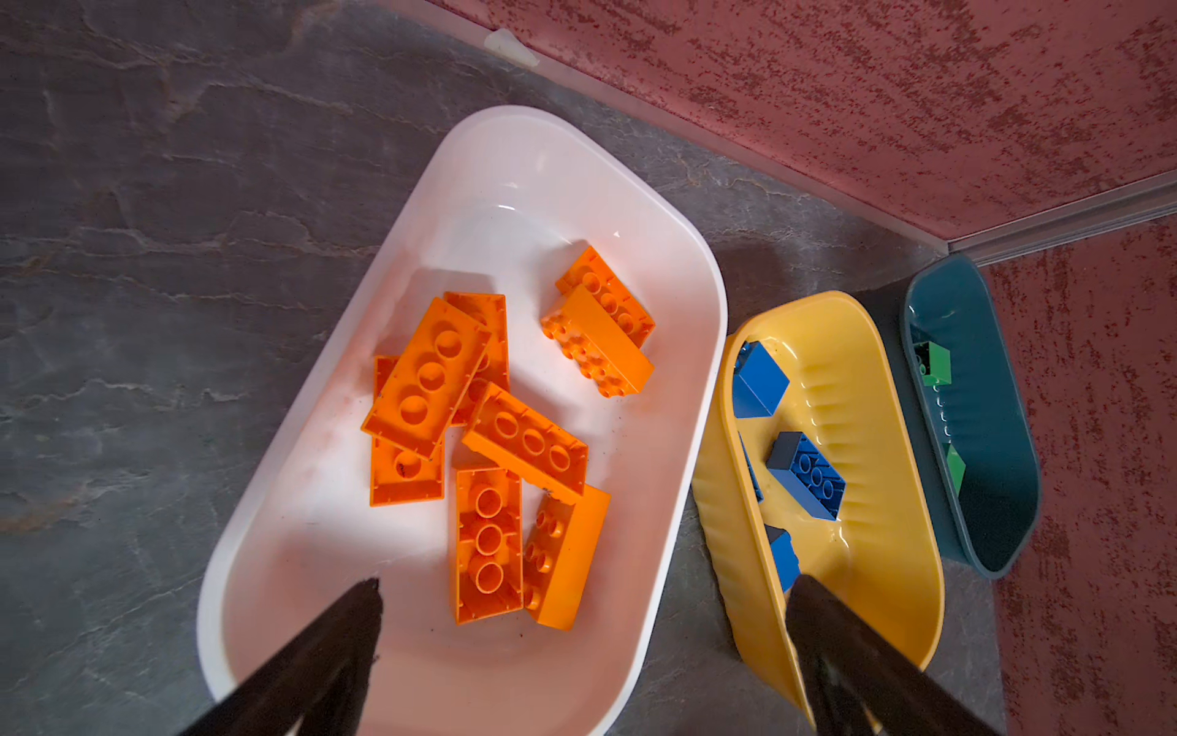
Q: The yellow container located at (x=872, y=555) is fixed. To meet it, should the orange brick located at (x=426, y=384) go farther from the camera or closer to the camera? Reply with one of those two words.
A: farther
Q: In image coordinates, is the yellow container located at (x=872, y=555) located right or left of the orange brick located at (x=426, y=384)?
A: right
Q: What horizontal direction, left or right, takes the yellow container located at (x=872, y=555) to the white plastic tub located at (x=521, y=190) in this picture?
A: left
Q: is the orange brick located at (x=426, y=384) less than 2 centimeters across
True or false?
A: false
